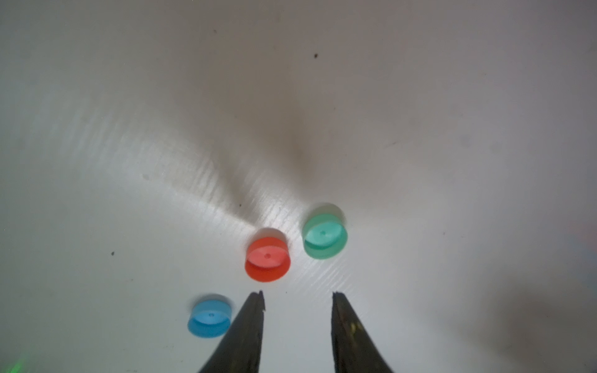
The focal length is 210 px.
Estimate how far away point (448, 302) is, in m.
0.191
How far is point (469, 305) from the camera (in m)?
0.200
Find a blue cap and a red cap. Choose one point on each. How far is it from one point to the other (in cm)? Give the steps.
Blue cap: at (212, 312), depth: about 13.4 cm
Red cap: at (268, 258), depth: about 12.4 cm
Difference across the image: about 5.2 cm
Depth difference = 13.4 - 12.4 = 1.0 cm
Distance = sqrt(difference across the image^2 + depth difference^2) = sqrt(5.2^2 + 1.0^2) = 5.3 cm
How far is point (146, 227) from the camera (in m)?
0.106
